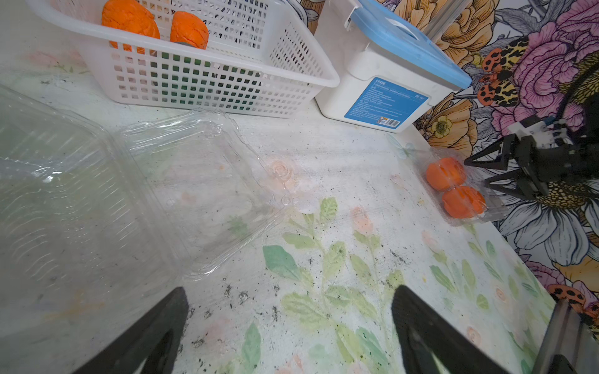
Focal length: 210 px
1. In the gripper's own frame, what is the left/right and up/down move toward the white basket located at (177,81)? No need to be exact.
14 centimetres to the left, 7 centimetres up
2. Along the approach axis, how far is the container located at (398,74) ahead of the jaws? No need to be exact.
38 centimetres
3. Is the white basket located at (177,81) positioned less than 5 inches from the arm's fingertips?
no
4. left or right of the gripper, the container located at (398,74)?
right
